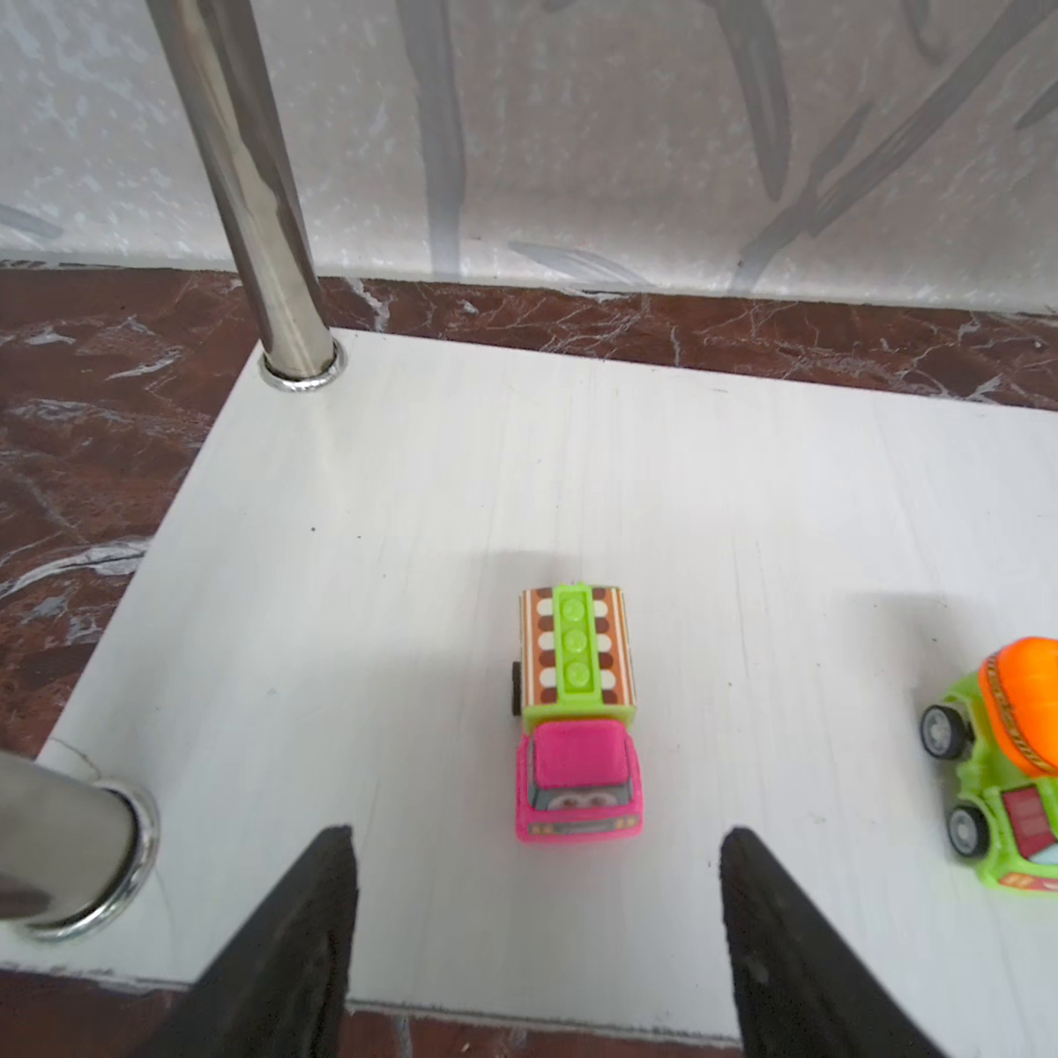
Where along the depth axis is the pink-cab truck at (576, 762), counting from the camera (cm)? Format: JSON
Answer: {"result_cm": 12.5}
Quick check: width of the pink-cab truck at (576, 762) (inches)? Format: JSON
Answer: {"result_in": 1.0}
